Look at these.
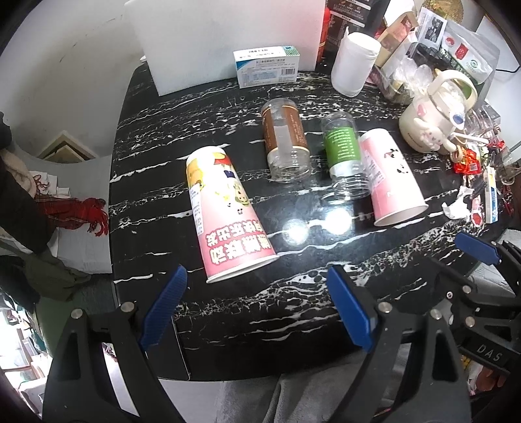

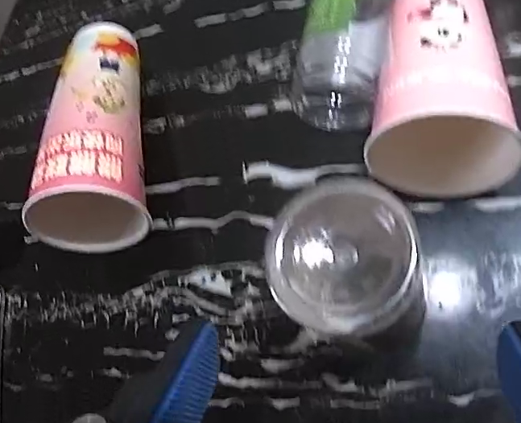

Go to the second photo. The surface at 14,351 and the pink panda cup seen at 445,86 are 37.4 cm apart.
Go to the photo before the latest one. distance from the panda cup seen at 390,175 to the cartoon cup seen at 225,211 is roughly 21.7 cm
